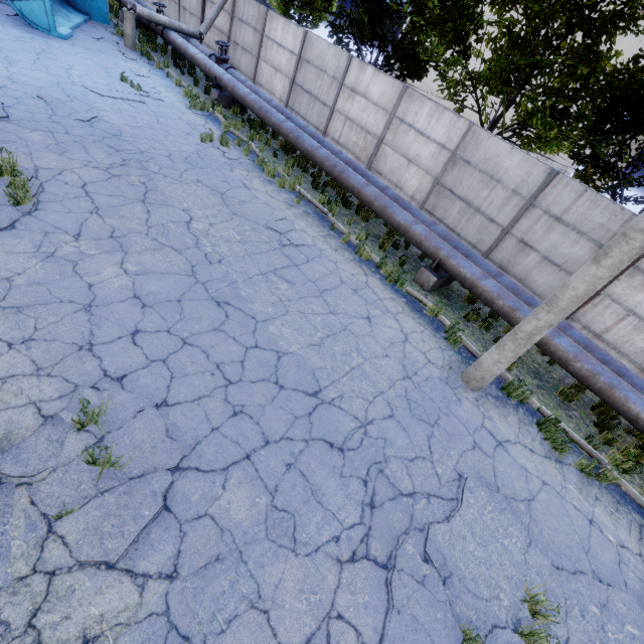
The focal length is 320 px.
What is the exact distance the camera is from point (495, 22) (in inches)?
381

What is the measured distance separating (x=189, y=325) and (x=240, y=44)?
1811 cm

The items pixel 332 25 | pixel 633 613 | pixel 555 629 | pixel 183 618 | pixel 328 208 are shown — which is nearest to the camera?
pixel 183 618

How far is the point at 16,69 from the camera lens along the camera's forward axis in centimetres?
922

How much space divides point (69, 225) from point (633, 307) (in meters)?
12.9

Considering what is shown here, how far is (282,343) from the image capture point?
5.63m

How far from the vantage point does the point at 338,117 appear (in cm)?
1327

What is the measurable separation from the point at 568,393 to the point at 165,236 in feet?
31.9

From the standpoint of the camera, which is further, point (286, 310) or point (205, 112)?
point (205, 112)

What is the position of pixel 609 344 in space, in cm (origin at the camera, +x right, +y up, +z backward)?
(791, -62, -887)

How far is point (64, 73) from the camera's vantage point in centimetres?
1031

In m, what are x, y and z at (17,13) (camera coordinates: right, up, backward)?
(-11.15, 11.30, -11.80)

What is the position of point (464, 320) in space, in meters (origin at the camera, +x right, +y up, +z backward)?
(3.87, 0.04, -8.74)

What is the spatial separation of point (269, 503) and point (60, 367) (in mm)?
3034

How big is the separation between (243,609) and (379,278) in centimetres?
719

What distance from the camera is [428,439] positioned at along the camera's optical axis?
535 cm

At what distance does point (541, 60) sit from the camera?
8.80 metres

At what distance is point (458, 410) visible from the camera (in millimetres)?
6133

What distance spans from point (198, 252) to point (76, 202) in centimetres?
241

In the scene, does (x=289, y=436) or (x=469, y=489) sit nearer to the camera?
(x=289, y=436)

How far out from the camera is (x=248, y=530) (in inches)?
138

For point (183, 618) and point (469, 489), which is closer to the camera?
point (183, 618)

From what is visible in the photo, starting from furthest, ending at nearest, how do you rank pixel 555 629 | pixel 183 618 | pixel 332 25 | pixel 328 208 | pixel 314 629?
pixel 332 25 > pixel 328 208 > pixel 555 629 > pixel 314 629 > pixel 183 618
